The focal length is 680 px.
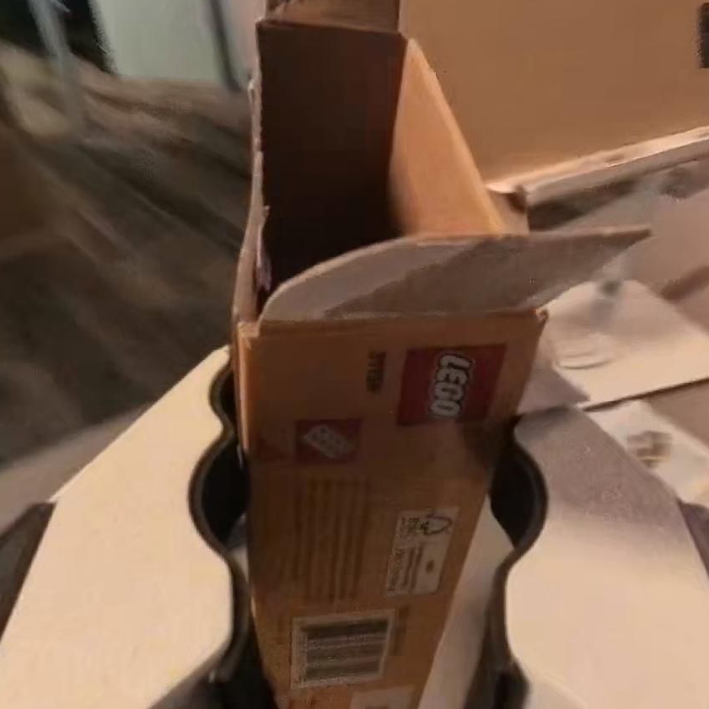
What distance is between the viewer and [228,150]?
10.874 ft

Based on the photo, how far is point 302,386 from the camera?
0.327ft

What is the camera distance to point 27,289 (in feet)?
7.581

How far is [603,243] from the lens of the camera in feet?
0.287

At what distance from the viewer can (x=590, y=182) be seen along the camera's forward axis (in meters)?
0.458

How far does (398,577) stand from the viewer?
0.430 feet

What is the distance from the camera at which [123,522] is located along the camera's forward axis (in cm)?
8.8

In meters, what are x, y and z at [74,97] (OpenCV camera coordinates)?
(-1.418, -1.273, 3.690)

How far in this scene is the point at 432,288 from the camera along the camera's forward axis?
0.299 ft
